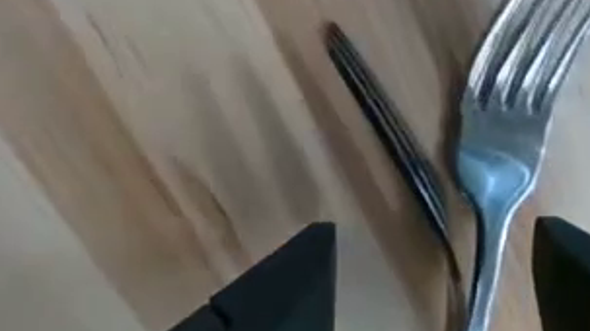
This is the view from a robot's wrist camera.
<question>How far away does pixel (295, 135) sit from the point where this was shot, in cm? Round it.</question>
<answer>Estimated at 11 cm.</answer>
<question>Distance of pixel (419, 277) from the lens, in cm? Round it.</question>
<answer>Roughly 13 cm.</answer>
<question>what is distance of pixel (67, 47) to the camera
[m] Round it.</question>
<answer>Depth: 0.10 m.</answer>
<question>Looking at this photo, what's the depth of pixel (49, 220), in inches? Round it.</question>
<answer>Close to 4 in.</answer>
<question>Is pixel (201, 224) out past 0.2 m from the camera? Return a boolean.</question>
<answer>false</answer>
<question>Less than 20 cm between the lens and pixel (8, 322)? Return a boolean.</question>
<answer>true</answer>
